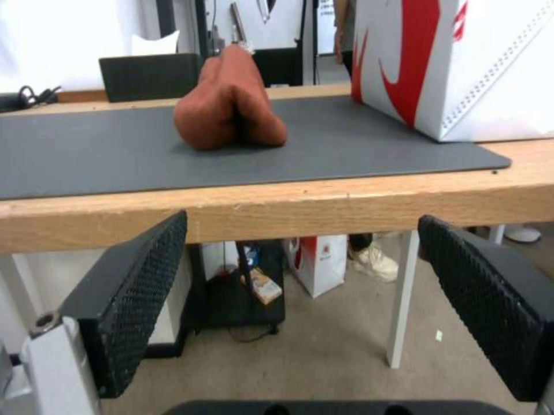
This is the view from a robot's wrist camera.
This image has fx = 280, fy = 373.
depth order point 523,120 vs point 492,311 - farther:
point 523,120
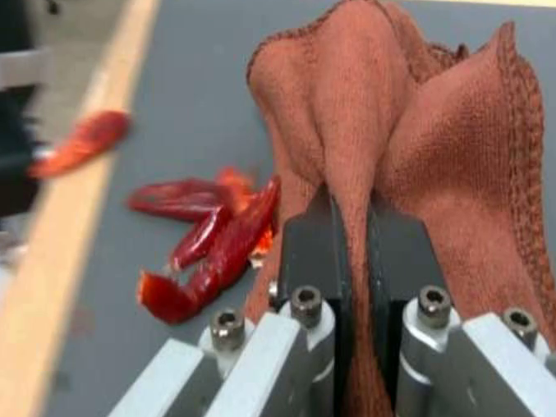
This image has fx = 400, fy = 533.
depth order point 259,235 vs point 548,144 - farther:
point 548,144
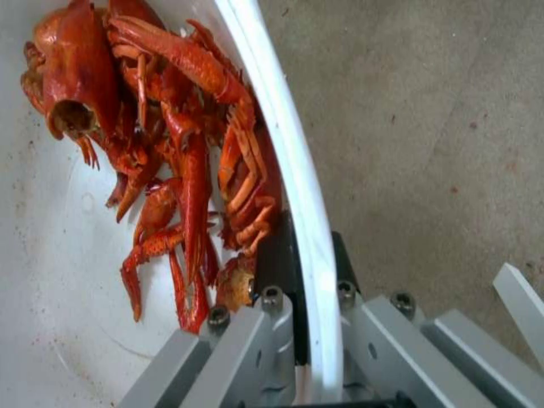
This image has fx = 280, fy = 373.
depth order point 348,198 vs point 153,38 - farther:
point 348,198
